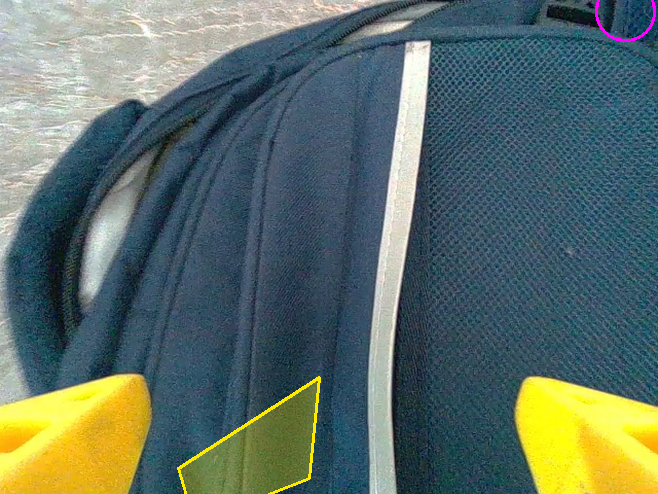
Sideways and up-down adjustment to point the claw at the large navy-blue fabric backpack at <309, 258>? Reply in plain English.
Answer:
0.008 m to the left and 0.009 m up.
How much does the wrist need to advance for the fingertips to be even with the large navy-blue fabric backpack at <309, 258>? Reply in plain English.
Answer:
0.050 m or so.
